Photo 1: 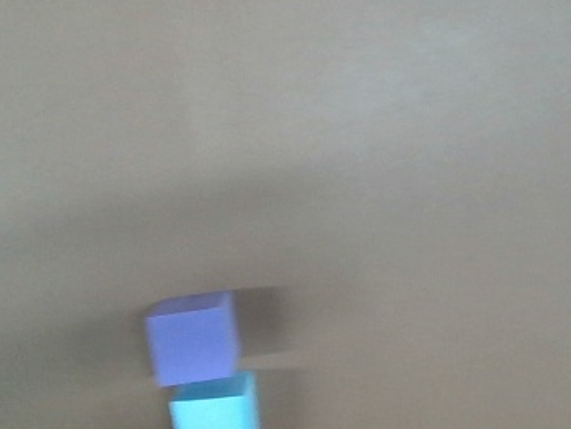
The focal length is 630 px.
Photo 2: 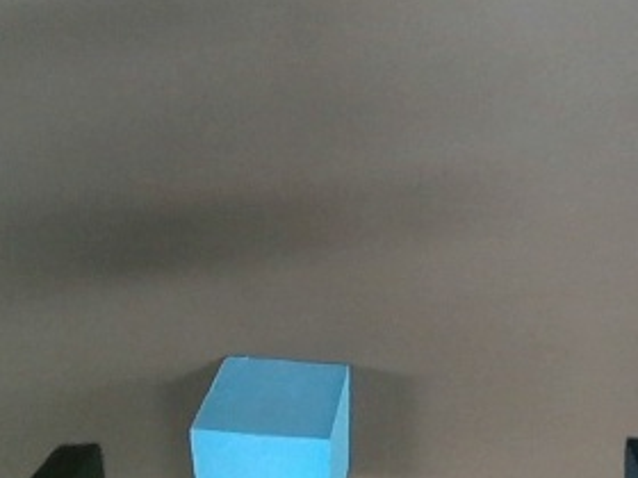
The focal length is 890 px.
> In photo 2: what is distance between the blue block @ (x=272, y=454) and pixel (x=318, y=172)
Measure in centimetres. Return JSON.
{"result_cm": 12.4}
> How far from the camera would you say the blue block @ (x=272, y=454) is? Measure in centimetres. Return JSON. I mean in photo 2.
{"result_cm": 38.8}
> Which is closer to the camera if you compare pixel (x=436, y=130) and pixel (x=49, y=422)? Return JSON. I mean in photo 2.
{"result": "pixel (x=436, y=130)"}
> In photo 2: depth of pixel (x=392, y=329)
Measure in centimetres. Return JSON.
{"result_cm": 43.6}
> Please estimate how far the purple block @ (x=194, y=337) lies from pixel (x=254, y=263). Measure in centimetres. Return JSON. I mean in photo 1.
{"result_cm": 9.1}
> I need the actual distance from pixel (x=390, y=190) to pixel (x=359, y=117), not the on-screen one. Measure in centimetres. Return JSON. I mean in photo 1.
{"result_cm": 7.0}
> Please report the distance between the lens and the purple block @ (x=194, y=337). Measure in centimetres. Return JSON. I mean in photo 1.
{"result_cm": 51.6}
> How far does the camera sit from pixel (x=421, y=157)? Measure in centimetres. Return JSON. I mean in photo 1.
{"result_cm": 54.9}
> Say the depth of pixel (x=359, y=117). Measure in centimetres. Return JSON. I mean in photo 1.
{"result_cm": 54.7}
